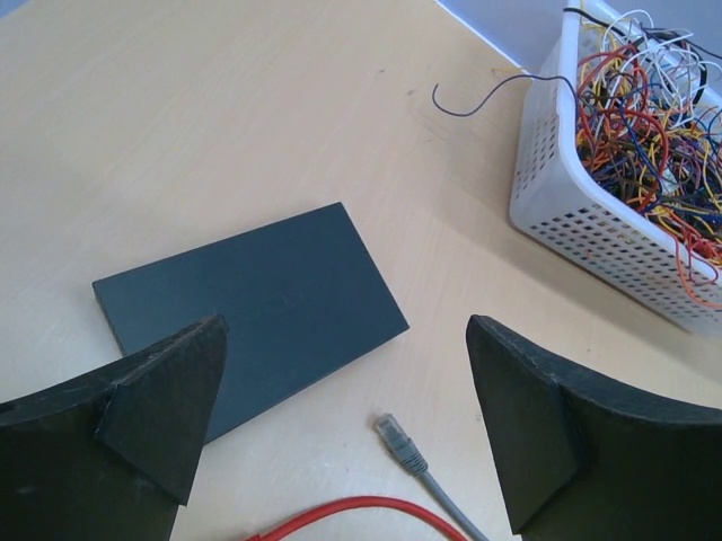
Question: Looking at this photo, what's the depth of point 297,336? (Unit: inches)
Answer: 10.1

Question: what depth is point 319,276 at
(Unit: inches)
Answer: 10.8

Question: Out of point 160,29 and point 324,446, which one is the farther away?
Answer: point 160,29

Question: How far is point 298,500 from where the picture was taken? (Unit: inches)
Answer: 9.7

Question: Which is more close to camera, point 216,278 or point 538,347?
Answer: point 538,347

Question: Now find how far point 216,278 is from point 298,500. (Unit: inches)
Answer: 5.2

